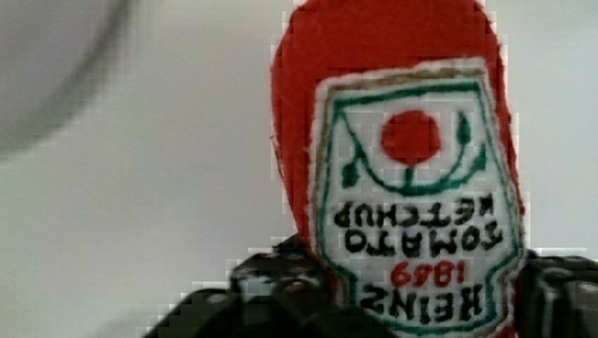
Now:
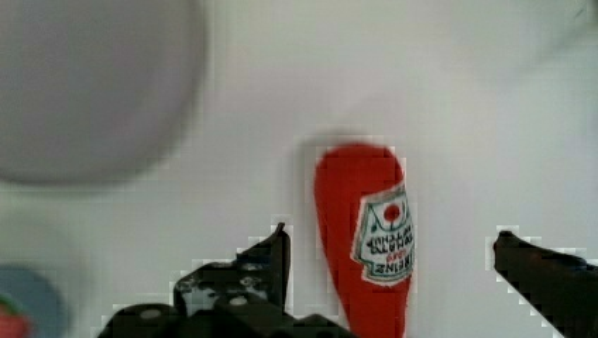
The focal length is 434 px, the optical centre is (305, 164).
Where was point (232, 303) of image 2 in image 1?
on the gripper
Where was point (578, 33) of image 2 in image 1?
out of view
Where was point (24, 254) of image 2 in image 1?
out of view
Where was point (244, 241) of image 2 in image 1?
hidden
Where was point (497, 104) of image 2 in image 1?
out of view
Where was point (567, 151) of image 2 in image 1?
out of view
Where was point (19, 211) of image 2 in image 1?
out of view
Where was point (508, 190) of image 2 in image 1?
out of view
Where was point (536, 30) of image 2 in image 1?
out of view
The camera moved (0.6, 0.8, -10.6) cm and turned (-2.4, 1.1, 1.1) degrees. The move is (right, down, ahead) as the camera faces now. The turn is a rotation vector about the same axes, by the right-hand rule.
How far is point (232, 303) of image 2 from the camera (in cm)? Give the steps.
Same point in image 1: it moves with the camera, so can't triangulate
Estimated depth ≈ 10.0 cm
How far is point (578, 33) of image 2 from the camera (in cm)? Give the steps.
Same point in image 1: out of view, so can't triangulate
Estimated depth ≈ 32.7 cm
